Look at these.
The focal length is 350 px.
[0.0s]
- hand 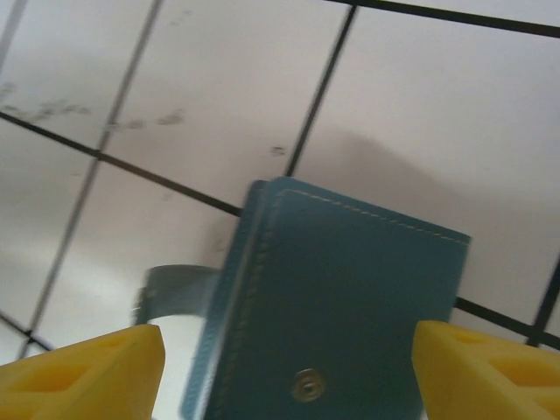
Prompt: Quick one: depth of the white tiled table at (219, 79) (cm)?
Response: about 15.8 centimetres

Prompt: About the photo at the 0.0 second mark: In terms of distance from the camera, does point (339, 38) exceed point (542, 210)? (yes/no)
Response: yes

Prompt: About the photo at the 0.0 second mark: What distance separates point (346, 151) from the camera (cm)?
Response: about 13.7 centimetres

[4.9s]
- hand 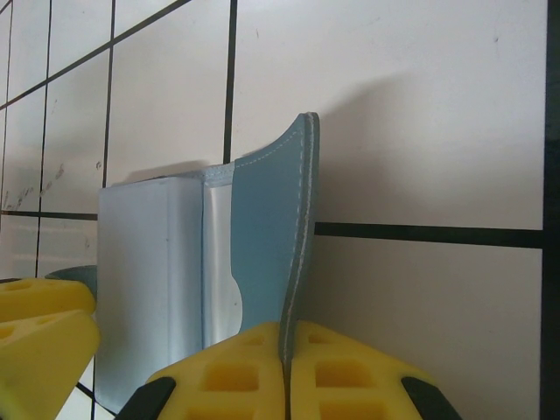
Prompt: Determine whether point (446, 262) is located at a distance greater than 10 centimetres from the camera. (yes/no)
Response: no

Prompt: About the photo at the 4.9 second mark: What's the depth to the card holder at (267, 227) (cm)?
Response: about 9.9 centimetres

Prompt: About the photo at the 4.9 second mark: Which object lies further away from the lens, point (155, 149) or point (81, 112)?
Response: point (81, 112)

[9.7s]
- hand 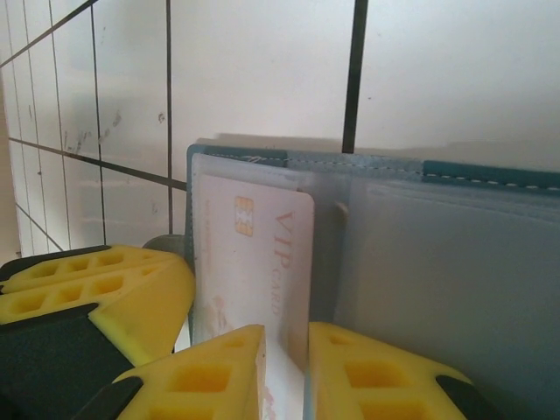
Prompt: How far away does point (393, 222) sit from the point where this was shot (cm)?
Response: about 8.1 centimetres

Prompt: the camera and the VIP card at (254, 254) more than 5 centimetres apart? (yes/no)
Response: yes

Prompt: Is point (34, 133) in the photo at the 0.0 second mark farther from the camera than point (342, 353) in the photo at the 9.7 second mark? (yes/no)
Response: yes

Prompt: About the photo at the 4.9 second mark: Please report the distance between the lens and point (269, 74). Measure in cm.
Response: about 12.1 centimetres

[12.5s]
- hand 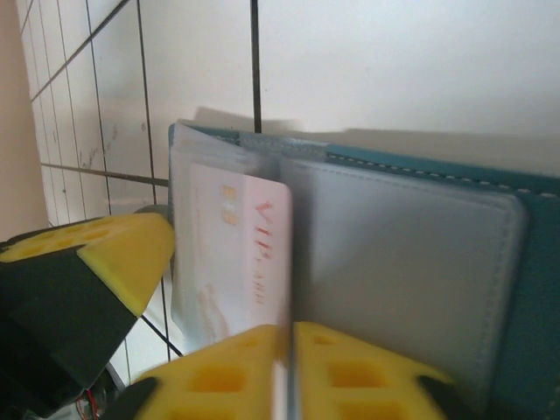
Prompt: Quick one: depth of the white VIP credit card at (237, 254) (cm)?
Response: about 10.3 centimetres

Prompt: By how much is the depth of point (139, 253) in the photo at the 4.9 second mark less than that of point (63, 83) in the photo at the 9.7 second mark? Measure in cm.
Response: 14.3 centimetres

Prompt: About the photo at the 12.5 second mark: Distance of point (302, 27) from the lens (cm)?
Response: about 9.5 centimetres

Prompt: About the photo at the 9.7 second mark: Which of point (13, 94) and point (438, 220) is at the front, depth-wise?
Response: point (438, 220)

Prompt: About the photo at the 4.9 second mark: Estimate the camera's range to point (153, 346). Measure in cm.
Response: about 12.8 centimetres

